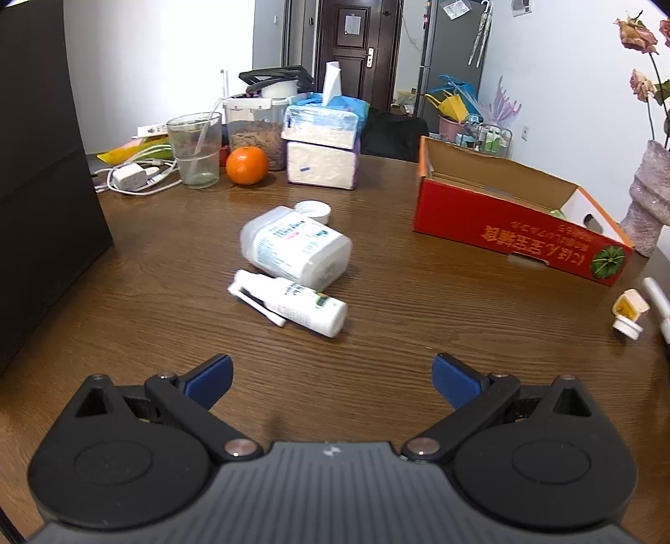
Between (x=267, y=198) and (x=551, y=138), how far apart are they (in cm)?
154.4

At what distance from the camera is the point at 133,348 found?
21.0 centimetres

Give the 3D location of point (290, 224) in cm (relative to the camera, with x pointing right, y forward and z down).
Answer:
(-3.9, 27.9, -5.0)

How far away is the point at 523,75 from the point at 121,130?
3.71 metres

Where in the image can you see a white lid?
[312,210]

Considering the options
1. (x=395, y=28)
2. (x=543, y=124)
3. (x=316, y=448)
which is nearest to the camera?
(x=316, y=448)

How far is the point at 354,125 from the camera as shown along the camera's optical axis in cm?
37.4

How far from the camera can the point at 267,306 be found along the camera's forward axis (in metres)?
0.24

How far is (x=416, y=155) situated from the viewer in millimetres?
1485

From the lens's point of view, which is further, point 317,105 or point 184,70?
point 184,70

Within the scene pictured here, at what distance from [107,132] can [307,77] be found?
355.0cm

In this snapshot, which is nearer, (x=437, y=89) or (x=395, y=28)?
(x=437, y=89)

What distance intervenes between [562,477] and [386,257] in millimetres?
290

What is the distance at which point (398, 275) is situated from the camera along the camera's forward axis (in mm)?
301

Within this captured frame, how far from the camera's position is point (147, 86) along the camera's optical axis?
221.1cm

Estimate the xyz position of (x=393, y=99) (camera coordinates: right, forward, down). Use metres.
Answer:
(0.863, 3.901, -2.579)

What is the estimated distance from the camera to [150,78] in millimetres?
2149

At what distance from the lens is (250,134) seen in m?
0.45
